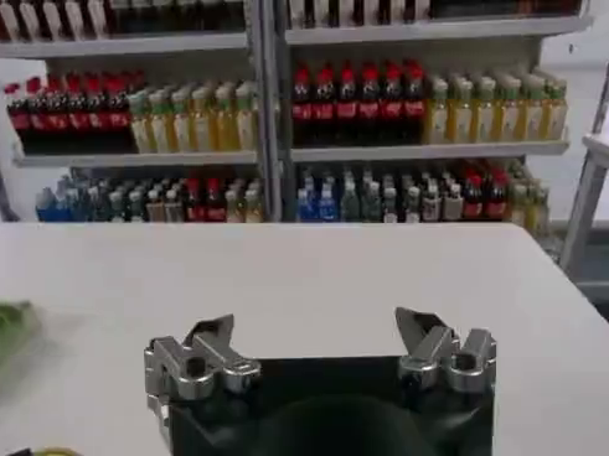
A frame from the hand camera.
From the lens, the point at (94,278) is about 55.9 centimeters away.
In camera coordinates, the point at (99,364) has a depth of 40.7 centimeters.
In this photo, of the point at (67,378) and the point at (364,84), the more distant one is the point at (364,84).
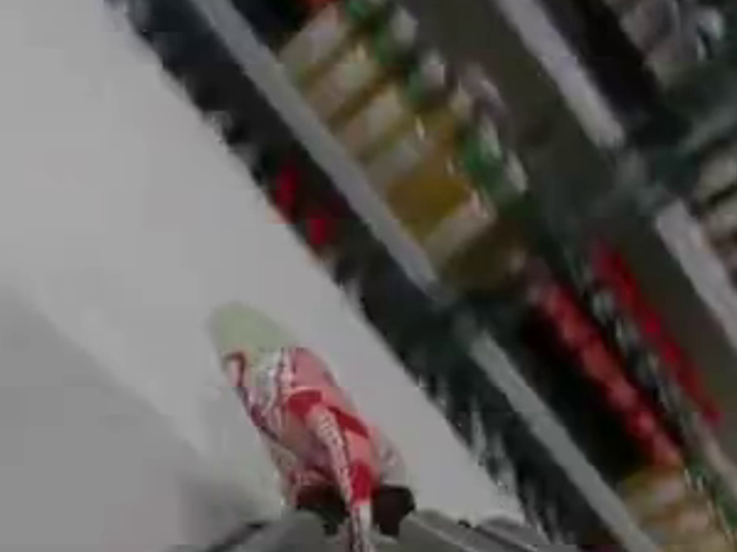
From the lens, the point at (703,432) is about 147.4 centimeters away.
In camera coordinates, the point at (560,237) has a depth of 122.4 centimeters.
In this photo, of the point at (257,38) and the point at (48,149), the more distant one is the point at (257,38).
